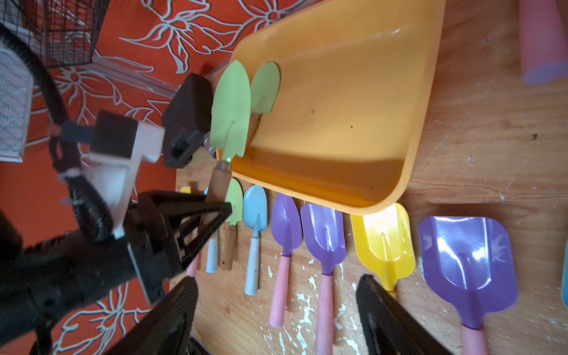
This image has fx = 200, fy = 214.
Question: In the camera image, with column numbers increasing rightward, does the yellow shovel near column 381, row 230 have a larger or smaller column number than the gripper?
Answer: Larger

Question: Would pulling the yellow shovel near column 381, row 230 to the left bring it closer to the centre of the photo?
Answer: Yes

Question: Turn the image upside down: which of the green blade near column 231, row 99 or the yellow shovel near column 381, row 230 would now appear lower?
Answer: The green blade

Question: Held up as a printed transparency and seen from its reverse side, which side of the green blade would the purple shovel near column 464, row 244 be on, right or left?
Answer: Left

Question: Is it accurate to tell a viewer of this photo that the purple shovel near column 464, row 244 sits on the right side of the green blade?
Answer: Yes

